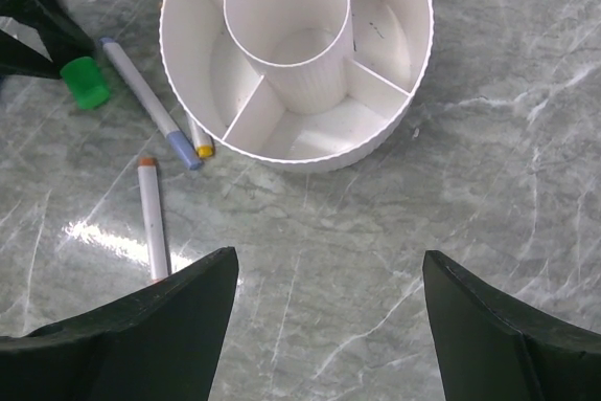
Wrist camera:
- I need the distance between the fingertips and the green-capped marker.
A. 269.3 centimeters B. 126.0 centimeters C. 27.6 centimeters D. 58.9 centimeters
- C.
- What is the remaining forward travel for the fingers to reach the white round organiser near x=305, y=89?
A. 6.3 centimeters B. 21.9 centimeters C. 11.7 centimeters
- C.
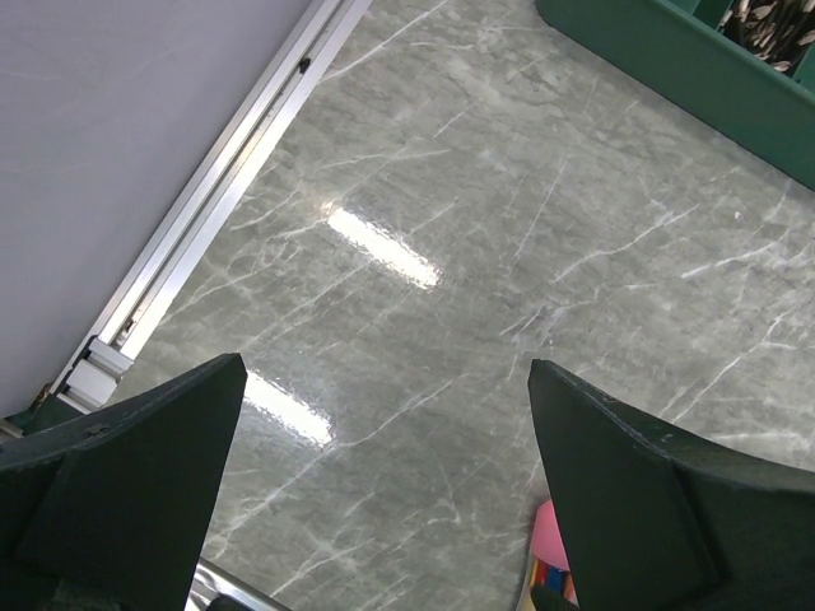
- I need the distance between the fingertips and the green tray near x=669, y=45.
A. 66.7 centimeters B. 97.3 centimeters C. 45.8 centimeters D. 31.4 centimeters
- D.
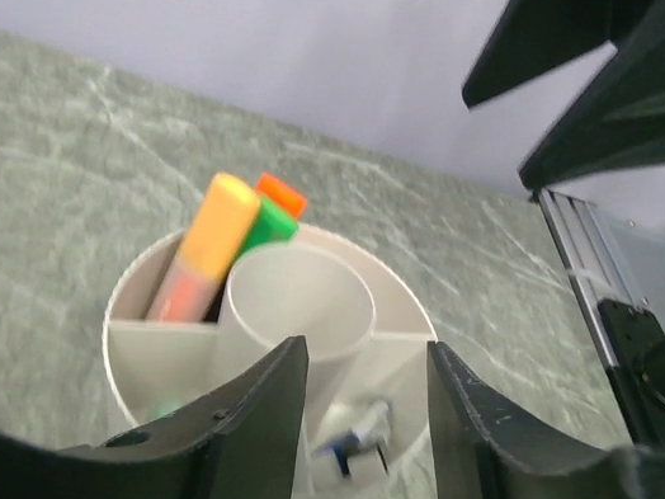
- I need the distance between the fingertips and the round organiser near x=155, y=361.
A. 72.5 centimeters B. 20.4 centimeters C. 38.5 centimeters D. 10.8 centimeters
- D.
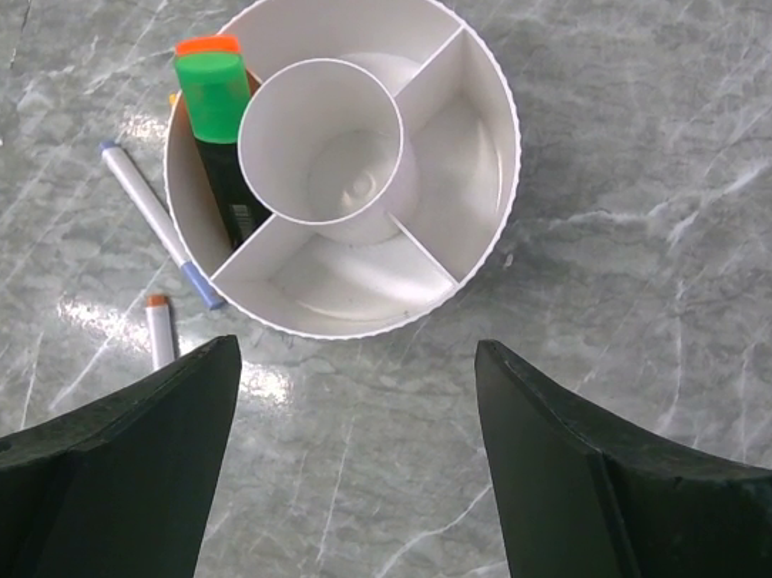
- I need the distance between the fingertips and the white organiser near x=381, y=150.
A. 17.1 centimeters B. 35.8 centimeters C. 8.2 centimeters
- A.
